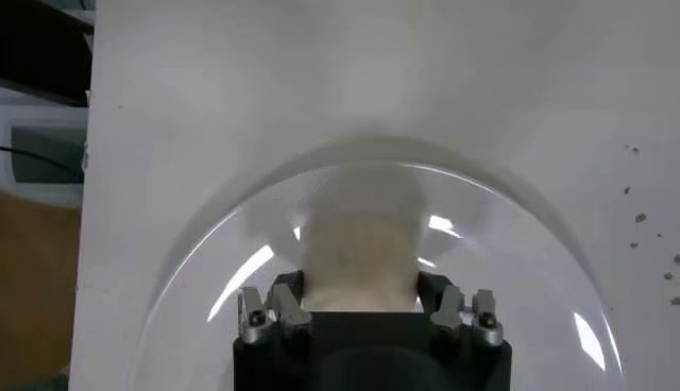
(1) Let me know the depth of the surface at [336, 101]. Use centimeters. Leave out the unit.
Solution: 25.6
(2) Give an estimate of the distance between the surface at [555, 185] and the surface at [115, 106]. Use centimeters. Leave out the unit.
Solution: 32.8
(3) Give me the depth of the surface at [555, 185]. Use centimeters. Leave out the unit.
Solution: 25.6
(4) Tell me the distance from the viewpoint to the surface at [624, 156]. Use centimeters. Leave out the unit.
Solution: 25.8
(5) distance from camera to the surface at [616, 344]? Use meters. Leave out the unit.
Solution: 0.252
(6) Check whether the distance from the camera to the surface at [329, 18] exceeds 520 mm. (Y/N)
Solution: N
